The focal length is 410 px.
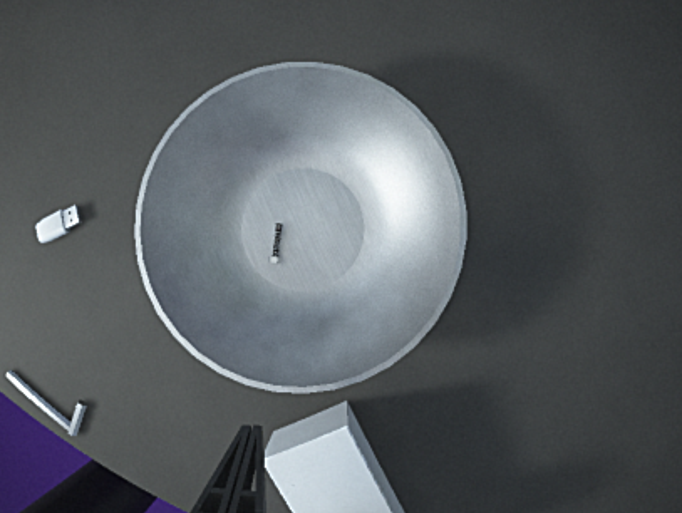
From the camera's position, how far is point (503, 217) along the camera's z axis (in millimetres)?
224

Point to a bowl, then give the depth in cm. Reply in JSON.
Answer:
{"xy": [334, 210], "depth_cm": 22.0}

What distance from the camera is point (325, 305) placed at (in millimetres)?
217

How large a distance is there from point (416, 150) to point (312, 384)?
0.123m

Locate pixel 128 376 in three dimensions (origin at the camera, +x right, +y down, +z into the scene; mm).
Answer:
(-132, 75, 221)

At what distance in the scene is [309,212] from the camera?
0.220 m

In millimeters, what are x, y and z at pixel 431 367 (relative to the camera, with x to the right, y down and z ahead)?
(52, 63, 221)

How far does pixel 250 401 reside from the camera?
0.221 metres

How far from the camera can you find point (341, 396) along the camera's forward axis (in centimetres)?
22.1

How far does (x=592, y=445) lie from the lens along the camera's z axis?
0.218 metres

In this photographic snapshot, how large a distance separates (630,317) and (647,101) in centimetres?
15.9

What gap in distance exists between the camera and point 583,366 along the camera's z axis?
0.221 m

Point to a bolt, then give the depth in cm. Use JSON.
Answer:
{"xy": [275, 245], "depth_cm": 21.5}

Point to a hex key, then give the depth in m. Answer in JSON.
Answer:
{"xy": [49, 408], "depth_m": 0.215}

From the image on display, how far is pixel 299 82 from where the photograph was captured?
7.55 inches

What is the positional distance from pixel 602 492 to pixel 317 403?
22.2 centimetres

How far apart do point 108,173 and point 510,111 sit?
256 mm

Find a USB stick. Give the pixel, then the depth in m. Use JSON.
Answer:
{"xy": [59, 223], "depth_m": 0.216}

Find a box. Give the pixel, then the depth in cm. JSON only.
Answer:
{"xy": [335, 481], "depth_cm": 17.9}
